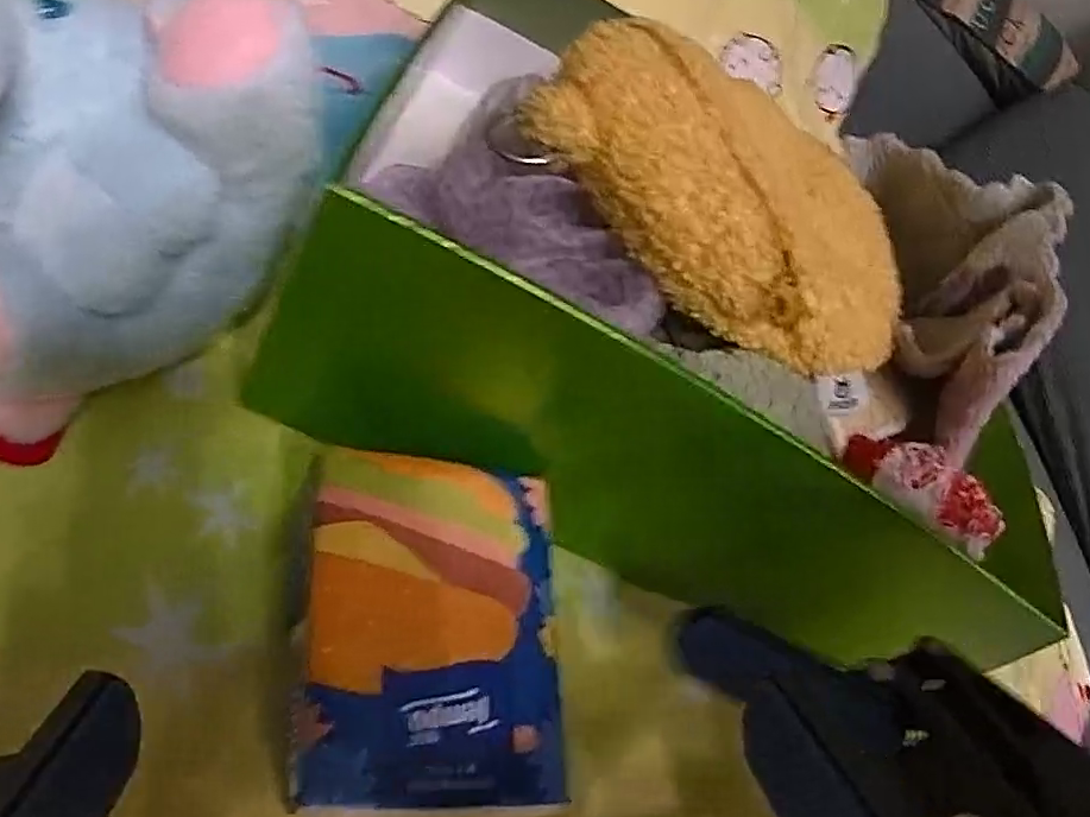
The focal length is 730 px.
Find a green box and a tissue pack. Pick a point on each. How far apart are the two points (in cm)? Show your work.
Green box: at (569, 397), depth ≈ 13.8 cm
Tissue pack: at (427, 634), depth ≈ 12.8 cm
Gap across the image ≈ 5.1 cm
Depth gap = 13.8 − 12.8 = 1.0 cm
Straight-line distance = √(gap across the image² + depth gap²) = √(5.1² + 1.0²) = 5.2 cm
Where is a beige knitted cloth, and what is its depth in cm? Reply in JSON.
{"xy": [985, 254], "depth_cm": 15.9}
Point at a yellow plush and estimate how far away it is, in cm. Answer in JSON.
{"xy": [724, 195], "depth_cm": 14.4}
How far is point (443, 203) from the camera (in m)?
0.163
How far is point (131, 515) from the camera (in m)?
0.140
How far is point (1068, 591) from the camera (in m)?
0.446
